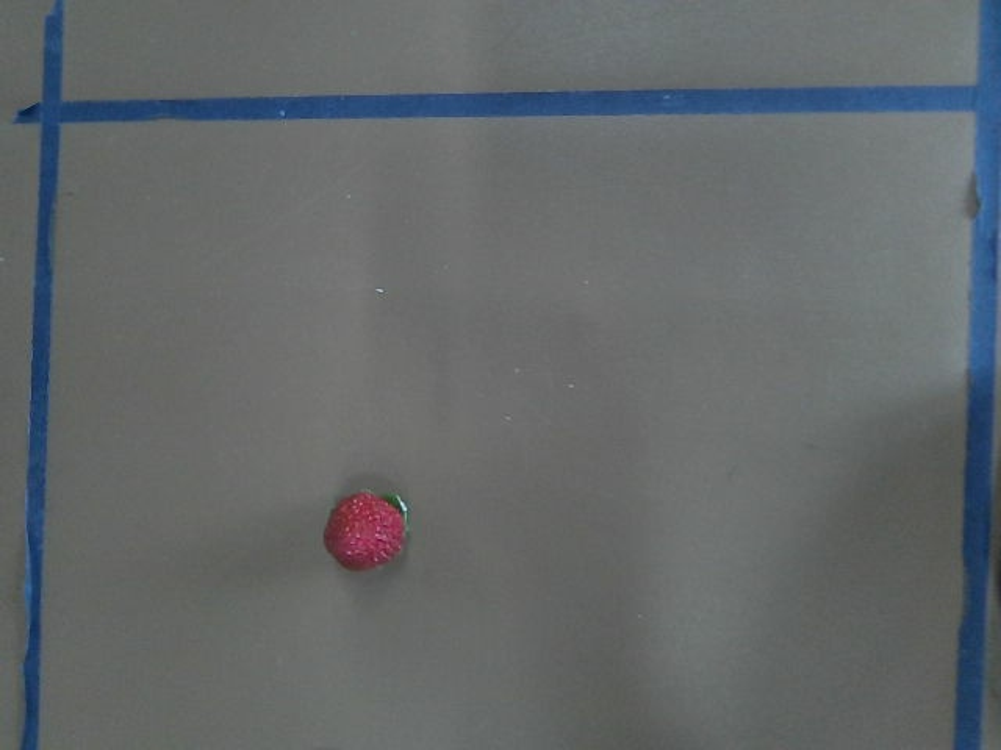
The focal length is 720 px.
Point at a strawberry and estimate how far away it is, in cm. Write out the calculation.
Position in the image: (366, 524)
Edge pixels: (326, 530), (407, 530)
Apparent size = 407 - 326 = 81 px
Physical size ~ 3.3 cm
Distance = focal length * physical size / apparent size = 720 * 3.3 / 81 = 29.3 cm
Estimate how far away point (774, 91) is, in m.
0.290
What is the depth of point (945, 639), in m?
0.283
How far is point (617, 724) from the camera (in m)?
0.299
